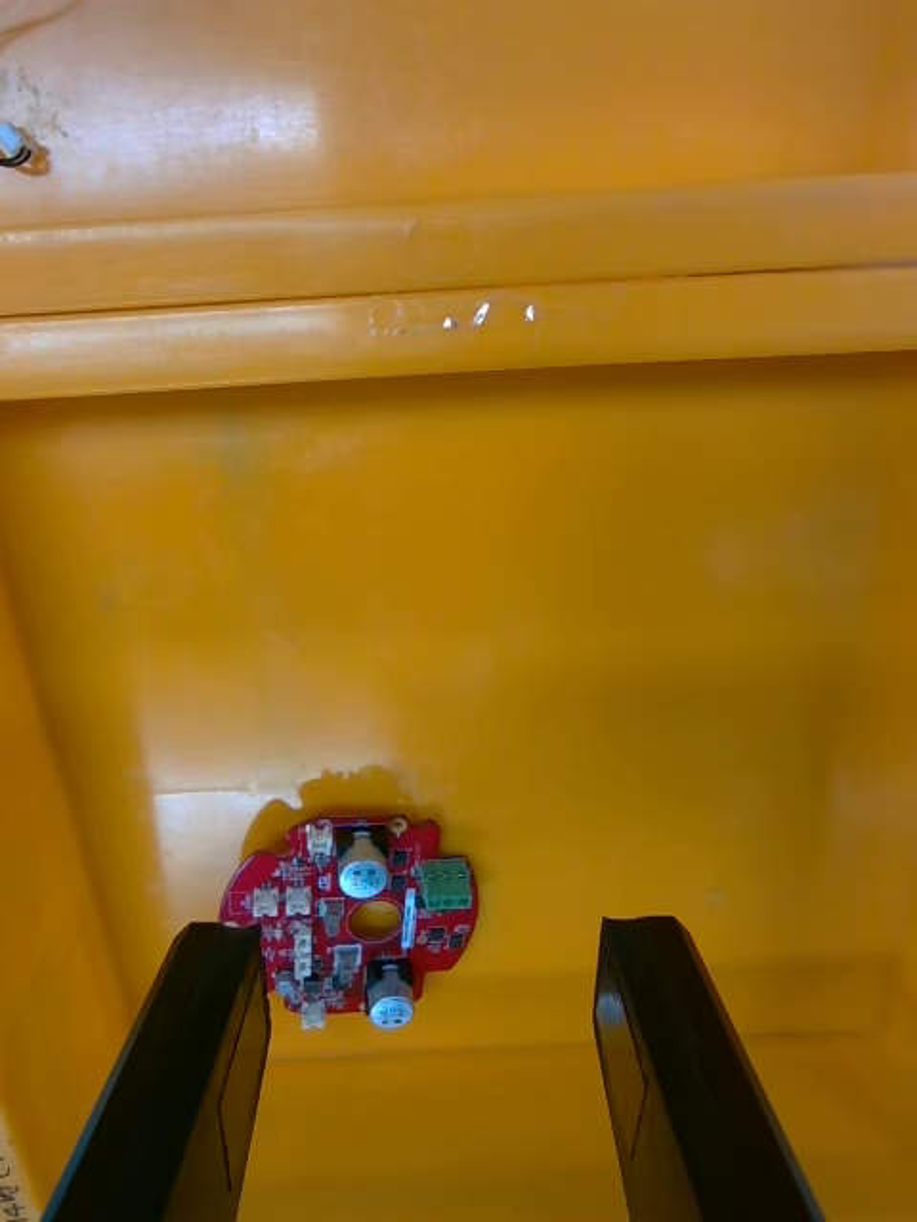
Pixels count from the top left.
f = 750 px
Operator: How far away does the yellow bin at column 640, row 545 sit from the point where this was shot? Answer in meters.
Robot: 0.223
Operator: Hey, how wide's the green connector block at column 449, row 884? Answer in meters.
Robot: 0.017
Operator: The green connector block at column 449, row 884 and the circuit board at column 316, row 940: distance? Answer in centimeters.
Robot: 5.1
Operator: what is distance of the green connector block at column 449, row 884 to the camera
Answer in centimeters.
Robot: 25.9
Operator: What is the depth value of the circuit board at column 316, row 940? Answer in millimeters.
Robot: 262
